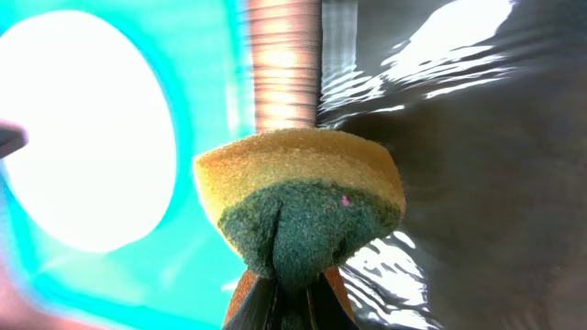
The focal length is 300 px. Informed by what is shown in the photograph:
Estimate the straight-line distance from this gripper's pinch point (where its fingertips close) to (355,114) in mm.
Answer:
113

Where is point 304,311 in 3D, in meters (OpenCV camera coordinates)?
(0.003, 0.031, 0.062)

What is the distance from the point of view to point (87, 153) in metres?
0.259

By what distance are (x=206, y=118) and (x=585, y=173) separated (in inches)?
8.71

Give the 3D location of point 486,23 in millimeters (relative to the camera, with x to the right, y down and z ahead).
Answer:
(98, -70, 147)

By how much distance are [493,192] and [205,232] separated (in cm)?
20.0

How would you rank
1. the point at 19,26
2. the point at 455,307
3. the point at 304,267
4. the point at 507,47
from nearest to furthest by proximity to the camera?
the point at 304,267 < the point at 507,47 < the point at 455,307 < the point at 19,26

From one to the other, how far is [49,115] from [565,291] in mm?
396

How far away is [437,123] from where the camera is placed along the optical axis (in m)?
0.165

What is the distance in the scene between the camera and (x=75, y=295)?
0.323m

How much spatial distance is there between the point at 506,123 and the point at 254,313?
162mm

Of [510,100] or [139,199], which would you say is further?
[139,199]

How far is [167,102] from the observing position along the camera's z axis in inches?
8.65

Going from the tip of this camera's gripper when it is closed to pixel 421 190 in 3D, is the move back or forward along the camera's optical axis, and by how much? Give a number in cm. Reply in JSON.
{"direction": "forward", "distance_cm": 8.2}

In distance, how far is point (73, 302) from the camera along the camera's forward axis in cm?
32.7

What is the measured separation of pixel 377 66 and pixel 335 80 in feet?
0.082

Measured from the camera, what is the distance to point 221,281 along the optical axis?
0.247 meters

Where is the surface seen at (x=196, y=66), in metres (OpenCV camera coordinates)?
(-0.065, -0.067, 0.205)

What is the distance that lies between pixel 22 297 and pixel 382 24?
1.609ft

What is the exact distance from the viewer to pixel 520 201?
0.161 meters

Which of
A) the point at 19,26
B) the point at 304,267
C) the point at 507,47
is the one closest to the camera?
the point at 304,267

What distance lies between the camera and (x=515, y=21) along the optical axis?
0.143 m

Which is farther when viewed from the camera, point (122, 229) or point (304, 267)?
point (122, 229)

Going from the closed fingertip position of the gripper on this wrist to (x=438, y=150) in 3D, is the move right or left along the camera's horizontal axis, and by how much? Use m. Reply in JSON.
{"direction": "right", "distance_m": 0.084}

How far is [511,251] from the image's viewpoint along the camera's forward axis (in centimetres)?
16.9

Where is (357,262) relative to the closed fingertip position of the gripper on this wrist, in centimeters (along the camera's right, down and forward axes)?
(4.6, 3.3, 10.8)
